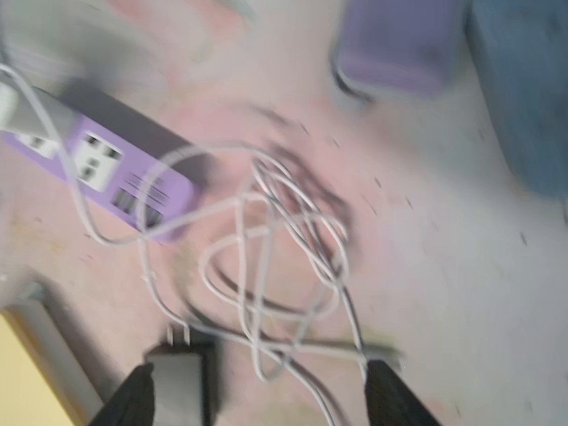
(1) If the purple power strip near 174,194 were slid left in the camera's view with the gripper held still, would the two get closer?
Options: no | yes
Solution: no
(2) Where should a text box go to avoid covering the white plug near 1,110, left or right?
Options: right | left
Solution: right
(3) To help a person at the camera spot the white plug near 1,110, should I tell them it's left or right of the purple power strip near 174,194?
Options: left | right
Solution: left
